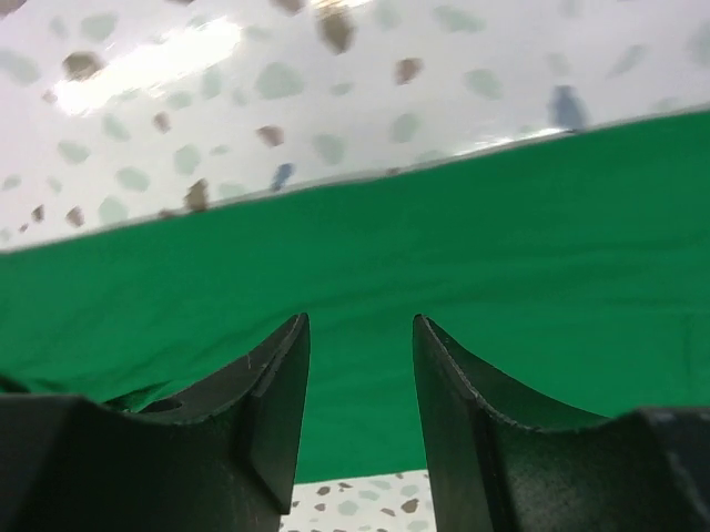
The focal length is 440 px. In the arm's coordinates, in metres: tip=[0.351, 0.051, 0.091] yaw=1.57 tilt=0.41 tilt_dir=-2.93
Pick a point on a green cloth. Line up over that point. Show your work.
Green cloth: at (558, 254)
Spot straight below the gripper: (376, 237)
Gap right in the image ≈ 0.090 m
Gap up in the image ≈ -0.006 m
Image right, in the arm's axes = (cos(yaw), sin(yaw)) = (cos(1.57), sin(1.57)) = (0.001, 1.000)
Image up, in the arm's axes = (-sin(yaw), cos(yaw)) = (-1.000, 0.001)
Move = gap right × image right + gap up × image up = 0.090 × (0.001, 1.000) + (-0.006) × (-1.000, 0.001) = (0.006, 0.090) m
New position = tip + move = (0.351, 0.051) + (0.006, 0.090) = (0.357, 0.141) m
Length of the move = √(0.006² + 0.090²) = 0.090 m
Already lined up (within 0.02 m)? 0.090 ≥ 0.02, so no
